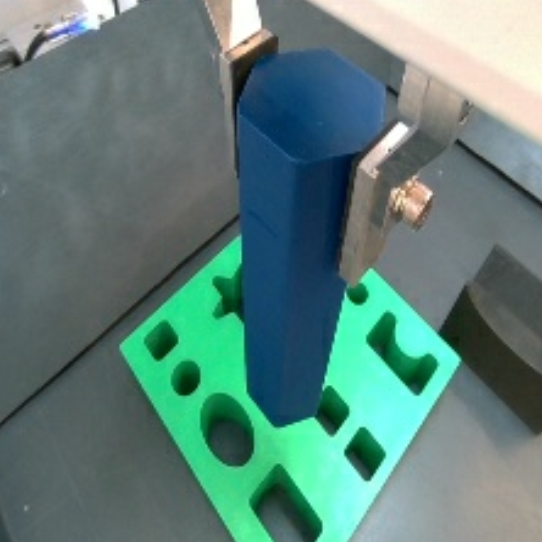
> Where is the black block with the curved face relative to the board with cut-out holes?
The black block is next to the board, on its right.
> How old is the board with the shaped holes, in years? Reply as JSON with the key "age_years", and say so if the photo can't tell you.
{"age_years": "can't tell from the photo"}
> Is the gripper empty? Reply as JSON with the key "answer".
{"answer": "no"}
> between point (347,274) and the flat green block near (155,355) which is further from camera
the flat green block near (155,355)
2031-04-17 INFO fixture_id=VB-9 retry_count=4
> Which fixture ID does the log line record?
The log line records the fixture ID VB-9.
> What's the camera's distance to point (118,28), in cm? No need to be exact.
38 centimeters
